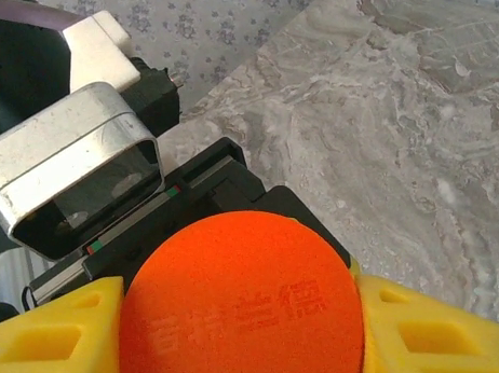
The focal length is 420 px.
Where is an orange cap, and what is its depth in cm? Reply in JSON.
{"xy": [243, 309], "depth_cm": 7.6}
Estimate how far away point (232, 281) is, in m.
0.08
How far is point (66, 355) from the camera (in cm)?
7.1
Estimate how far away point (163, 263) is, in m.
0.08
